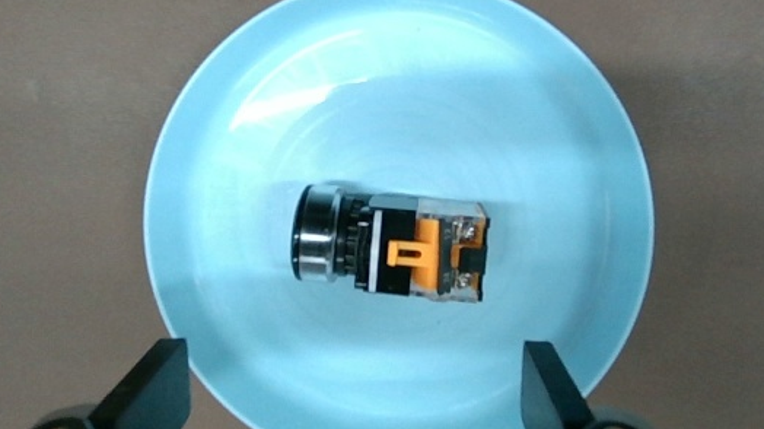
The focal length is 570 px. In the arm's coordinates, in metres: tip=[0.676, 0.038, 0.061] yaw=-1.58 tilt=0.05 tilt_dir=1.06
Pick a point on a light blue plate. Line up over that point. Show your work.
Light blue plate: pixel (391, 82)
Where the gripper would land: (372, 305)
Error right in the picture ≈ 0.010 m
Error up in the picture ≈ 0.087 m
Picture right, in the arm's axes = (cos(yaw), sin(yaw)) = (cos(-1.58), sin(-1.58)) = (-0.009, -1.000)
Picture up, in the arm's axes = (-sin(yaw), cos(yaw)) = (1.000, -0.009)
Move = error right · picture right + error up · picture up = 0.010 · (-0.009, -1.000) + 0.087 · (1.000, -0.009) = (0.087, -0.011) m
New position = tip + move = (0.676, 0.038) + (0.087, -0.011) = (0.763, 0.027) m
Distance to move = √(0.087² + (-0.011)²) = 0.088 m
Lined up to begin with (within 0.02 m)? 0.088 ≥ 0.02, so no
